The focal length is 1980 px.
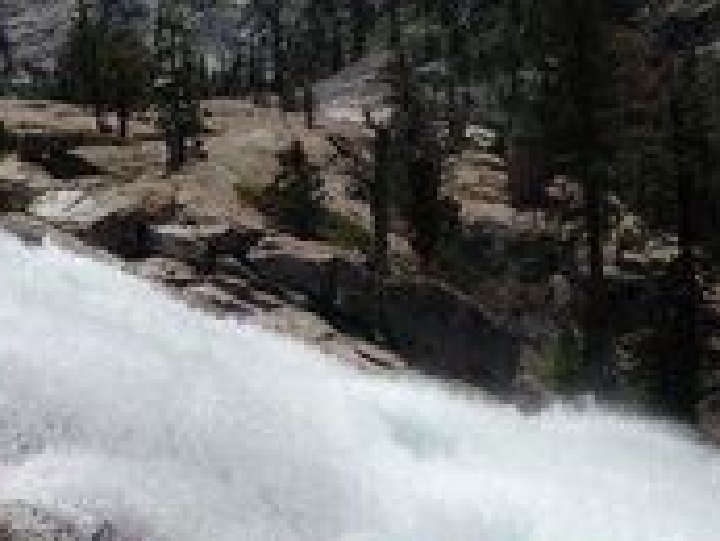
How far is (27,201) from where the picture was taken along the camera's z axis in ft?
169

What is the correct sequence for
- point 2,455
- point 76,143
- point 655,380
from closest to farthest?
point 2,455
point 655,380
point 76,143

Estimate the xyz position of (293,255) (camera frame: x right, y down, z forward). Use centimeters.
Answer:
(-157, -34, 4996)

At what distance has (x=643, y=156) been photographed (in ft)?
192

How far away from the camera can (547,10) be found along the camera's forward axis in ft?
201

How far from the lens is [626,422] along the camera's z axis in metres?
49.1

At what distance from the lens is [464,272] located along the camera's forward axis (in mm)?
67445

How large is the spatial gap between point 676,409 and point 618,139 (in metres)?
9.19

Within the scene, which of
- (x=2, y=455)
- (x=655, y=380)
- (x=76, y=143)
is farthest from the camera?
(x=76, y=143)

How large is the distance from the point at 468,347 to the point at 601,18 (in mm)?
14406

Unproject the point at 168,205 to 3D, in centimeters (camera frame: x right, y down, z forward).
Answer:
(-475, -161, 5154)

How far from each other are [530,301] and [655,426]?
51.5 ft

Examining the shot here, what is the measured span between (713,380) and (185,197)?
16199 mm

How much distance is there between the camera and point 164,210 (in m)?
51.0

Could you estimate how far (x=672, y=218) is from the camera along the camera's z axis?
57.7m

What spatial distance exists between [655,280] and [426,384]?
1904 cm

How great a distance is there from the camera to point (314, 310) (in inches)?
1899

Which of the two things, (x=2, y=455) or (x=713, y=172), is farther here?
(x=713, y=172)

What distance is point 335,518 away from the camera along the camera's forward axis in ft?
77.0

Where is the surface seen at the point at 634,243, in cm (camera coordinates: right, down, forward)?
(866, -87, 6177)

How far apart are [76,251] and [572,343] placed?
71.7 feet
